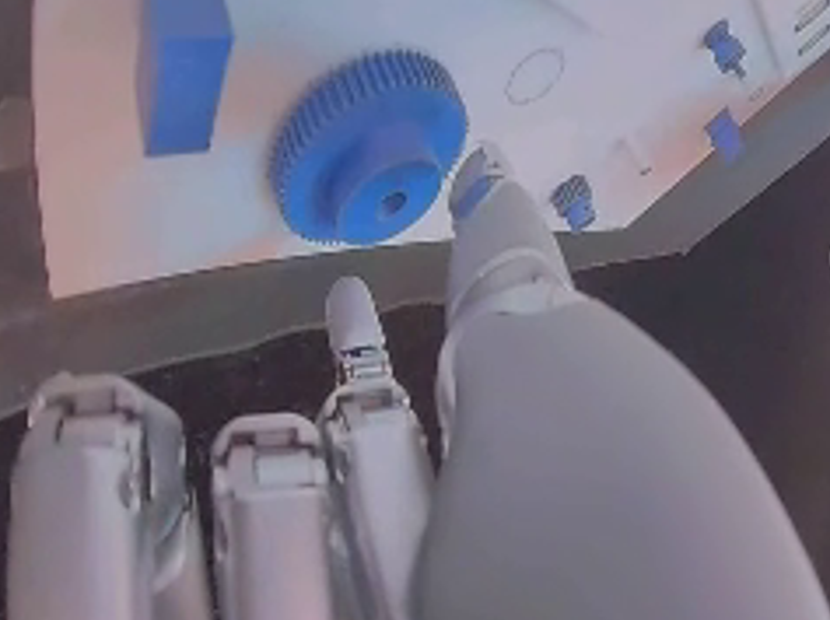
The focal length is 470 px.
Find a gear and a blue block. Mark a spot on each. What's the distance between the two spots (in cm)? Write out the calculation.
Gear: pixel (372, 145), depth ≈ 11.3 cm
Blue block: pixel (180, 47), depth ≈ 5.5 cm
Difference across the image ≈ 1.8 cm
Depth difference = 11.3 − 5.5 = 5.8 cm
Total distance = √(difference across the image² + depth difference²) = √(1.8² + 5.8²) = 6.1 cm
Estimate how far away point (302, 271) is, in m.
0.188
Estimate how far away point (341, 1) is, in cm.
9.1
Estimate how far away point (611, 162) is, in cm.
25.3
